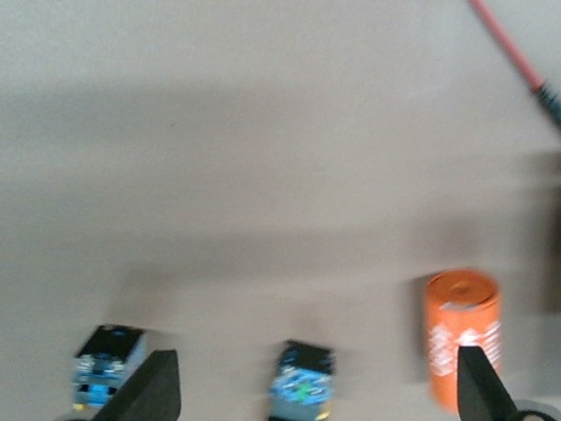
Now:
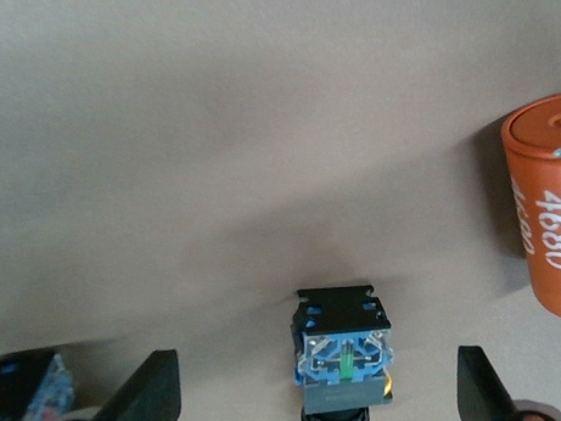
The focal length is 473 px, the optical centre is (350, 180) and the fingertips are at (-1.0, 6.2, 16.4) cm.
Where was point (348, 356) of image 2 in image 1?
[306, 386]
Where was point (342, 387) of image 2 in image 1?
[296, 404]
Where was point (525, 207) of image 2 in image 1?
[427, 330]
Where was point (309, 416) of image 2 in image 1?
[271, 418]
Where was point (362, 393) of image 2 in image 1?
[306, 412]
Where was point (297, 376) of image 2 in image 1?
[271, 390]
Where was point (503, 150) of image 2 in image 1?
[424, 294]
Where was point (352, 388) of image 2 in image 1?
[301, 407]
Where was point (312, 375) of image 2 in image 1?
[281, 390]
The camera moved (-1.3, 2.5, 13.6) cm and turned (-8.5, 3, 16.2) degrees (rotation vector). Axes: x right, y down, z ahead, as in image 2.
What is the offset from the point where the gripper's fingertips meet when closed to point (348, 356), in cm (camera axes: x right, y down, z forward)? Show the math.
Match in image 1: (306, 386)
Lens distortion: small
With the camera's turn undone = (306, 386) rotated by (8.5, -3, -16.2) degrees = (331, 316)
Parallax in y = 316 - 356 = -40 px
Pixels from centre = 316 - 180 = 136 px
Depth = (focal length * move down - pixels from centre * move ahead) / parallax = (473 * 2.5 - 136 * 13.6) / (-40) = (1182.5 - 1849.6) / (-40) = -667.1 / (-40) = 16.7 cm
Right of the camera = (x - centre x) * depth / focal length = (348 - 350) * 16.7 / 473 = -0.1 cm
Down from the camera = (y - centre y) * depth / focal length = (356 - 180) * 16.7 / 473 = 6.2 cm
From the fingertips = (right, down, depth) - fingertips = (-0.1, 6.2, 16.7) - (-1.0, 6.2, 16.4) = (0.9, 0.0, 0.3) cm
If I closed now, would that point be between the fingertips? yes
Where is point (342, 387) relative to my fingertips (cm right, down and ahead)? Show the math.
Match in image 1: (296, 404)
Lens distortion: small
With the camera's turn undone = (296, 404) rotated by (8.5, -3, -16.2) degrees = (327, 334)
Parallax in y = 334 - 387 = -53 px
Pixels from centre = 334 - 180 = 154 px
Depth = (focal length * move down - pixels from centre * move ahead) / parallax = (473 * 2.5 - 154 * 13.6) / (-53) = (1182.5 - 2094.4) / (-53) = -911.9 / (-53) = 17.2 cm
Right of the camera = (x - centre x) * depth / focal length = (342 - 350) * 17.2 / 473 = -0.3 cm
Down from the camera = (y - centre y) * depth / focal length = (387 - 180) * 17.2 / 473 = 7.5 cm
From the fingertips = (right, down, depth) - fingertips = (-0.3, 7.5, 17.2) - (-1.0, 6.2, 16.4) = (0.7, 1.3, 0.8) cm
If I closed now, would that point be between the fingertips? maybe
